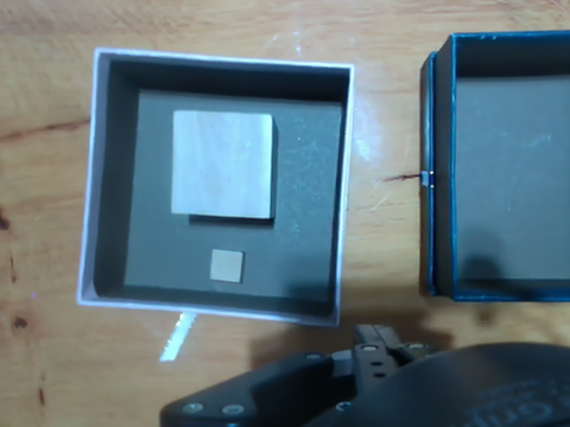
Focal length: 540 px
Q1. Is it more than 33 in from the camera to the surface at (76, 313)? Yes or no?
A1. no

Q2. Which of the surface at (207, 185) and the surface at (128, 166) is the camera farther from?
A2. the surface at (128, 166)

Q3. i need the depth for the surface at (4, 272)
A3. approximately 15.1 in

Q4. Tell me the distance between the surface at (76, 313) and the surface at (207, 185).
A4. approximately 6.1 in

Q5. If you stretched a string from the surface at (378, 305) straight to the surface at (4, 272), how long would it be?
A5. approximately 10.5 in

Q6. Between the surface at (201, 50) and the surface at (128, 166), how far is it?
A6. approximately 3.8 in

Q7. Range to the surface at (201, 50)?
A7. approximately 14.7 in

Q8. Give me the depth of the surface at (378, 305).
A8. approximately 14.7 in

